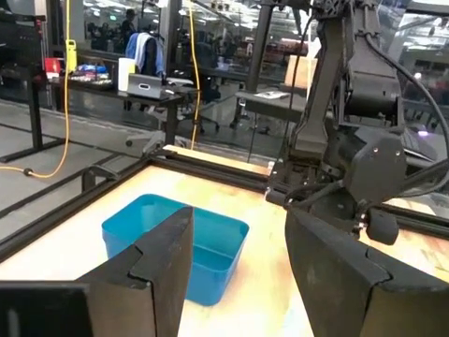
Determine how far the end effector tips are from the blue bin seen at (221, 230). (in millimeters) Roughly 380mm.
